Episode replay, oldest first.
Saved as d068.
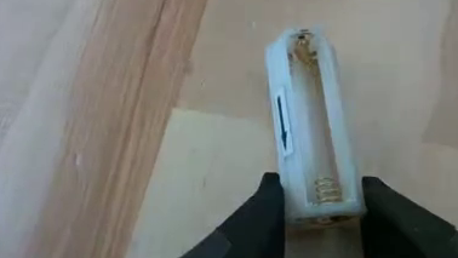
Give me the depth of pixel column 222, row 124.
About 4.8 inches

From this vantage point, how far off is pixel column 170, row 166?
About 4.7 inches

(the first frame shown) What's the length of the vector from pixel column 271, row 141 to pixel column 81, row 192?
About 2.2 inches

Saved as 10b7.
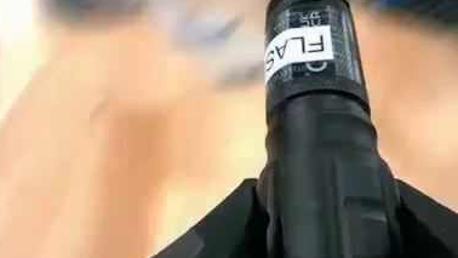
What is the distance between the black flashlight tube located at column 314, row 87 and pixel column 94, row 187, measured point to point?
About 6.1 inches

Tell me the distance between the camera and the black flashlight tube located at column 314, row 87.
About 3.8 inches

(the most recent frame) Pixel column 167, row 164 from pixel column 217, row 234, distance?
About 6.5 inches

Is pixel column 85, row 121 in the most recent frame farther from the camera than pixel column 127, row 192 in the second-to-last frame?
Yes

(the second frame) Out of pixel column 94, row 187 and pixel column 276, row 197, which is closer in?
Pixel column 276, row 197

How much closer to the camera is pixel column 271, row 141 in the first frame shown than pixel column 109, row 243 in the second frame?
2.9 inches

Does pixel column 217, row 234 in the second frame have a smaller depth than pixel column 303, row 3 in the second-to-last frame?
Yes

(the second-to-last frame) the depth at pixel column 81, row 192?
About 4.7 inches

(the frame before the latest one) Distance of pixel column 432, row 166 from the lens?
About 4.3 inches

